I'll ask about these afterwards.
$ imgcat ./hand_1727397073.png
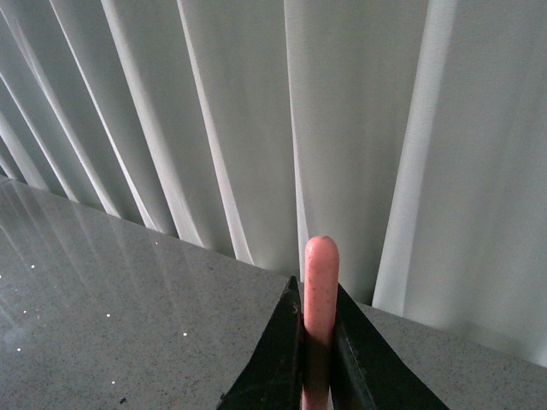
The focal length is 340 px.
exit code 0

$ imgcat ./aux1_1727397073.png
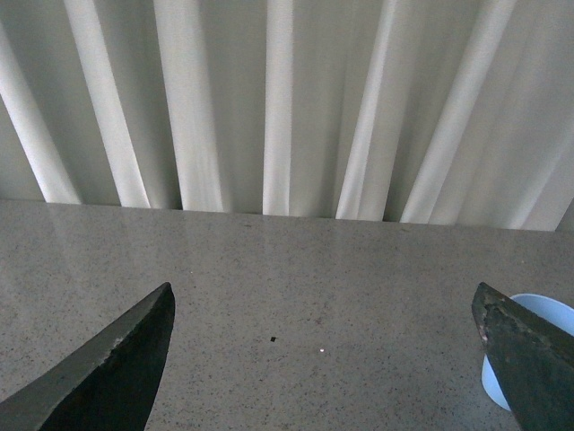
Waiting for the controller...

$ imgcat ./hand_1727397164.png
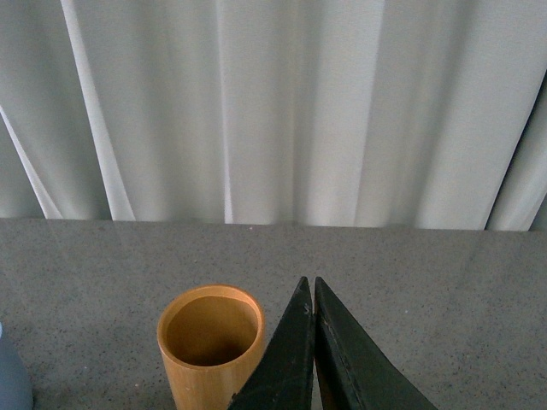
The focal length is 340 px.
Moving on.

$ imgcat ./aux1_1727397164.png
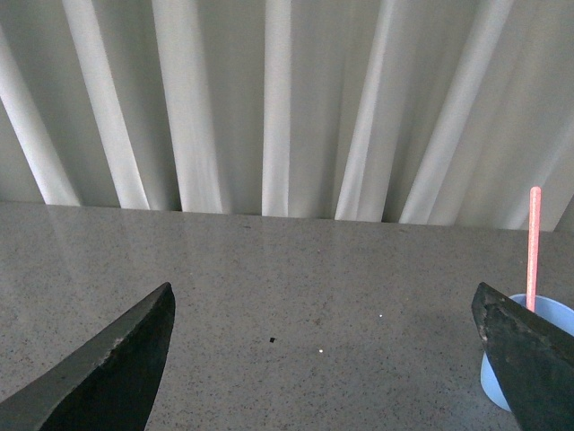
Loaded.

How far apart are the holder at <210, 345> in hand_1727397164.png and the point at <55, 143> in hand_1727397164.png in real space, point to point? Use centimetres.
Best guess: 42.1 cm.
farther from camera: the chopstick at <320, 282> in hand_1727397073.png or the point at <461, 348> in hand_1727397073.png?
That would be the point at <461, 348> in hand_1727397073.png.
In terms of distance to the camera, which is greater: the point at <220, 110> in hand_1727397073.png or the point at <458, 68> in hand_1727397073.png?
That's the point at <220, 110> in hand_1727397073.png.
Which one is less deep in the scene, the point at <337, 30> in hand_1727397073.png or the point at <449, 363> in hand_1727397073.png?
The point at <337, 30> in hand_1727397073.png is the nearer one.
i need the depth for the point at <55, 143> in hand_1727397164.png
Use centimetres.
Looks like 52.7 cm.
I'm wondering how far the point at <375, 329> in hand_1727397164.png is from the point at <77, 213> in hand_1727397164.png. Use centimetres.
About 52.9 cm.
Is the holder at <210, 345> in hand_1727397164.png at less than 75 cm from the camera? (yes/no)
Yes.
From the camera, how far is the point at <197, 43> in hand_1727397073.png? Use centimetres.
Close to 39.8 cm.
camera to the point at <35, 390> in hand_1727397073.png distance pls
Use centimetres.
45.2 cm.
